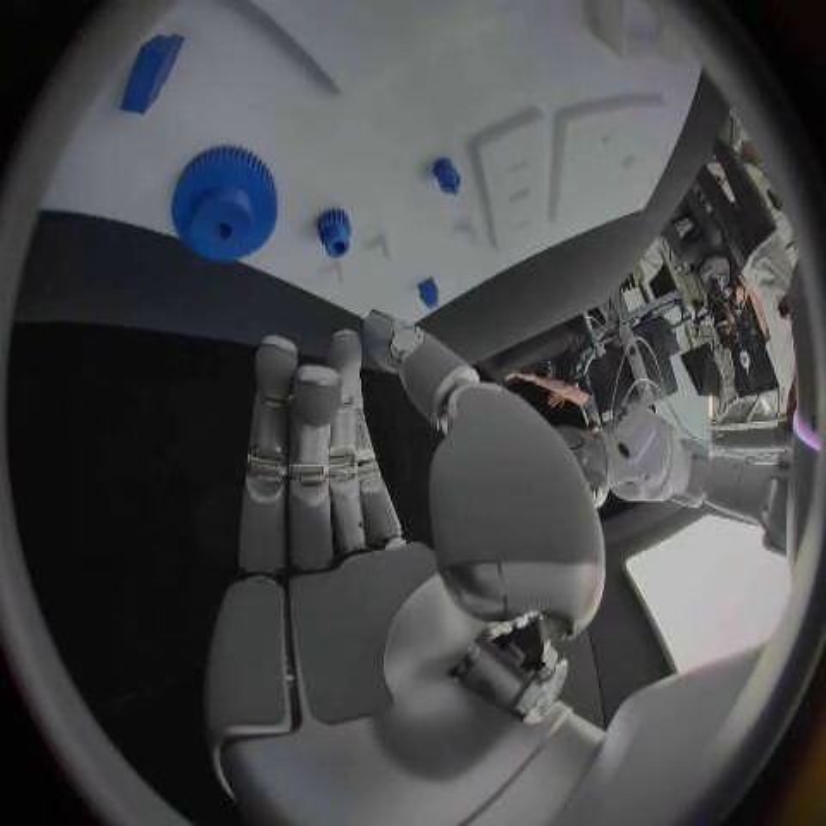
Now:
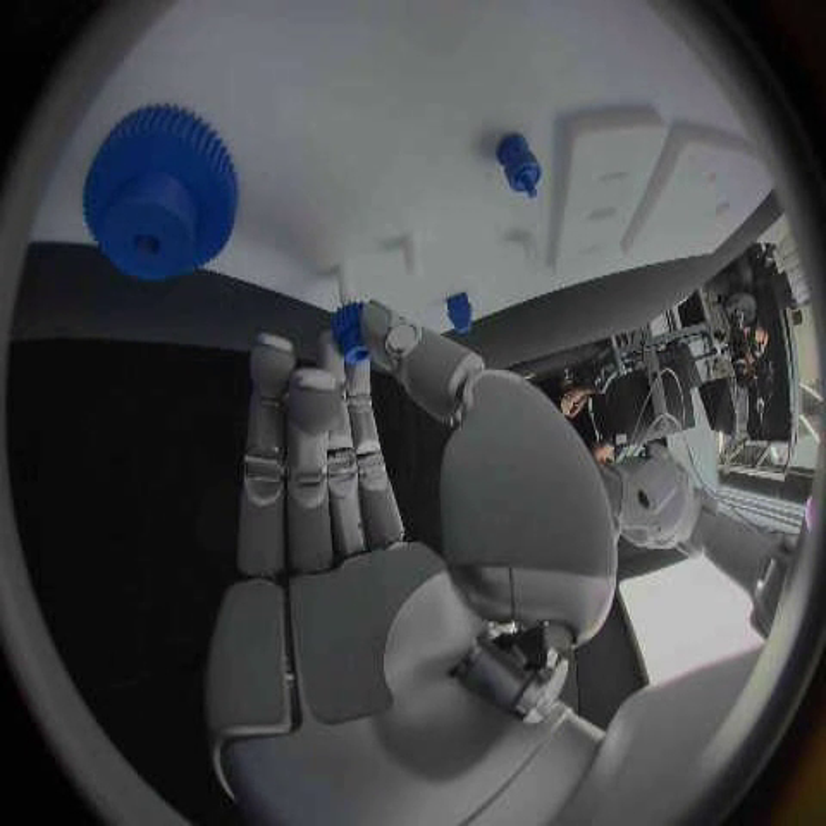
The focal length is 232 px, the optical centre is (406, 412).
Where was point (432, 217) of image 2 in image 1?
[398, 220]
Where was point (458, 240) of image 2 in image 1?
[418, 234]
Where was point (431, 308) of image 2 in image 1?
[406, 293]
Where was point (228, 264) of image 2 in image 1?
[258, 257]
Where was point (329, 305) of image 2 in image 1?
[330, 295]
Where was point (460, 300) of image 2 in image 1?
[428, 284]
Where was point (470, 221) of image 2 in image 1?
[424, 219]
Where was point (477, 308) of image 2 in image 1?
[443, 291]
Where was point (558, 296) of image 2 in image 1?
[511, 276]
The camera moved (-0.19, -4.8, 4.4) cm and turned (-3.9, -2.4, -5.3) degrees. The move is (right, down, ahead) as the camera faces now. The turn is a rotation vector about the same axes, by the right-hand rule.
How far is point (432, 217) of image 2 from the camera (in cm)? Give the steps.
Match in image 1: (398, 220)
Lens distortion: too large to triangulate
Depth by eye: about 10.1 cm
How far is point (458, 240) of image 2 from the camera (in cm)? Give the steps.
Match in image 1: (418, 234)
Lens distortion: too large to triangulate
Depth by eye: about 11.9 cm
